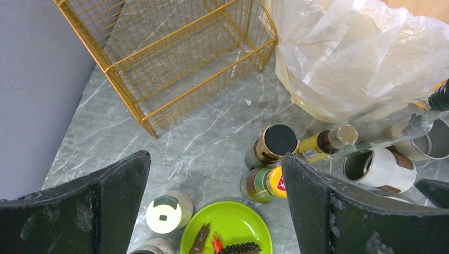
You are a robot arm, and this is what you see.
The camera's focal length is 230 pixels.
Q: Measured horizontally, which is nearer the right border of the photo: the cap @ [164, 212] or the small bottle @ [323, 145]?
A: the small bottle
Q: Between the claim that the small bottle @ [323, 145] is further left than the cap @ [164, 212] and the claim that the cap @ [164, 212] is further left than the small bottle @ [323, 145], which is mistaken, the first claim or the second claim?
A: the first claim
